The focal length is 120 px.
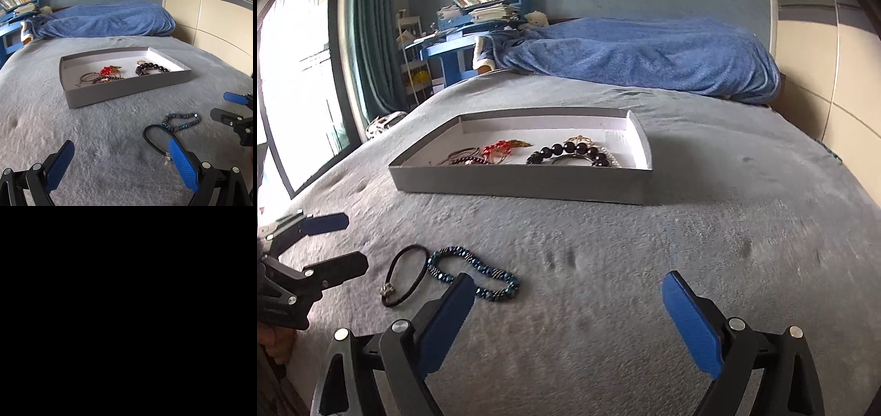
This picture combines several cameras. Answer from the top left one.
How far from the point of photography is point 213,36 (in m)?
1.00

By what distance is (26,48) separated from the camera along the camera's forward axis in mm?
450

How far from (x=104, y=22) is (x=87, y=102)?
92.0 cm

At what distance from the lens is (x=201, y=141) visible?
146 millimetres

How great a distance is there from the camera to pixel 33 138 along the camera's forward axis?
0.13 metres

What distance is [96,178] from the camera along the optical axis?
103mm

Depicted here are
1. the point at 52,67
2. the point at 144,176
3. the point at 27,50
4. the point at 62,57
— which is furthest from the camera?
the point at 27,50

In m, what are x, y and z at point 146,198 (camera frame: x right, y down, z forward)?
(0.020, 0.091, 0.089)

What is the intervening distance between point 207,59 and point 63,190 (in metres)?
0.78

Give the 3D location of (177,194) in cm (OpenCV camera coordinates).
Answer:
(5.3, 9.2, 9.0)

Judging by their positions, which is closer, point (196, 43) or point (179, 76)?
point (179, 76)

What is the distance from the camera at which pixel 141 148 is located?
139 millimetres

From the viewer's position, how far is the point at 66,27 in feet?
2.47

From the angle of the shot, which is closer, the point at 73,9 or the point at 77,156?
the point at 77,156

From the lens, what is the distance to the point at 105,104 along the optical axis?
19.6cm

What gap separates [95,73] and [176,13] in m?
1.94

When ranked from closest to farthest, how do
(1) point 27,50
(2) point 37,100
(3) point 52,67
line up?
(2) point 37,100
(3) point 52,67
(1) point 27,50

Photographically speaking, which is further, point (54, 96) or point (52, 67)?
point (52, 67)

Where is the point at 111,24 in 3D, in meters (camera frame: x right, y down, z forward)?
(-0.116, -0.634, 0.845)

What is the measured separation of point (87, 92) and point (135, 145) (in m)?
0.10

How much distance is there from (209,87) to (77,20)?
1.02 m

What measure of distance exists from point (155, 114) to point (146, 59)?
25.4cm

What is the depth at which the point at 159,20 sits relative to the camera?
874 millimetres
